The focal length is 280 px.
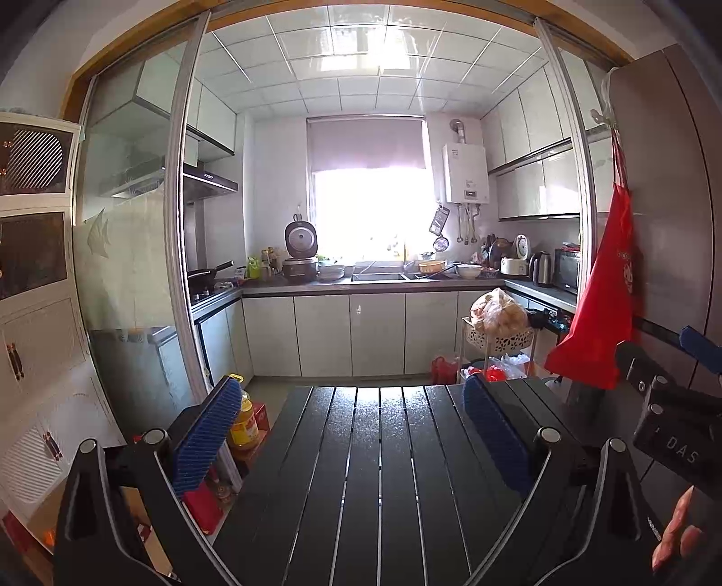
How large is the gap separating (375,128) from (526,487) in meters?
2.957

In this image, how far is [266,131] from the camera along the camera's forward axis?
235.3 centimetres

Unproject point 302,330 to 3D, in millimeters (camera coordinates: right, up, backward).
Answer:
(-424, -196, -2177)

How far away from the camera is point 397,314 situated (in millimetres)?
2122

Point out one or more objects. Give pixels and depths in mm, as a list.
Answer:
- black slatted table (375, 455): 518 mm

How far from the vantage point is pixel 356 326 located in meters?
2.152

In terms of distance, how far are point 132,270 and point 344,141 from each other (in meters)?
2.281

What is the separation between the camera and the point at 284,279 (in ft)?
7.582

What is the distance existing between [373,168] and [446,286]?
1345 millimetres

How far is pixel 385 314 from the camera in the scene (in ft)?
6.971

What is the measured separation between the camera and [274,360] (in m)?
2.249

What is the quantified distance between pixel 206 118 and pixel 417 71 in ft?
5.510

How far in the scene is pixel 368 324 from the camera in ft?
7.036

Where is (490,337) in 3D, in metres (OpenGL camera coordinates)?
(0.586, -0.140, -1.118)

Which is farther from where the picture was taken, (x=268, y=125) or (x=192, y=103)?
(x=268, y=125)

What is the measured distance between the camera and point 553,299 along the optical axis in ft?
4.445

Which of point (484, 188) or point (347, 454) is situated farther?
point (484, 188)

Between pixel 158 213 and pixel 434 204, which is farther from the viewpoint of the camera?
pixel 434 204
